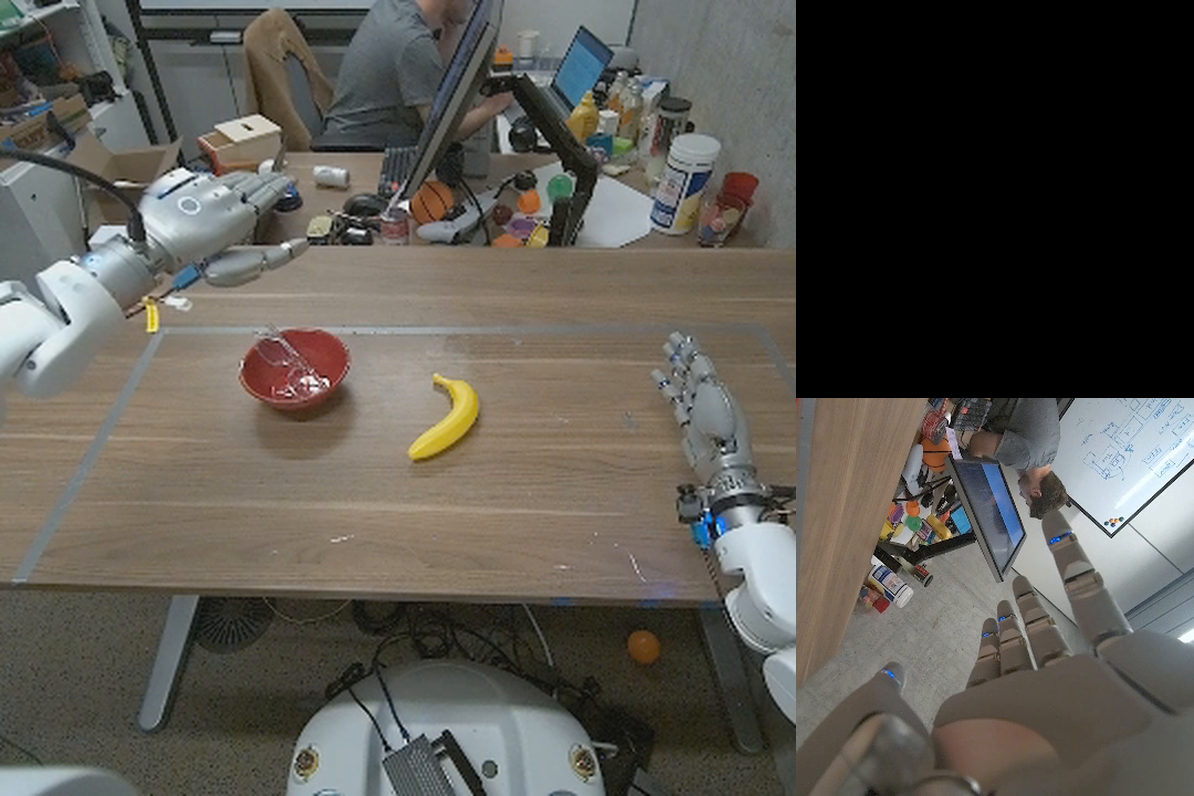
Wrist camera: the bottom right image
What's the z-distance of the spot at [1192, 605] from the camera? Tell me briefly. Roughly 192 cm.
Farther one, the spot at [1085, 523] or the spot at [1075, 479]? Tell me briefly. The spot at [1085, 523] is deeper.
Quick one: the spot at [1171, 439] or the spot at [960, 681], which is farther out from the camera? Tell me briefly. The spot at [1171, 439], by depth.
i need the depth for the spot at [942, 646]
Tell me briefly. Looks like 142 cm.
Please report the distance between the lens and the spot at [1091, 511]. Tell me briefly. It's roughly 192 cm from the lens.
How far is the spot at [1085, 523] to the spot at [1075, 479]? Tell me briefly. About 45 cm apart.
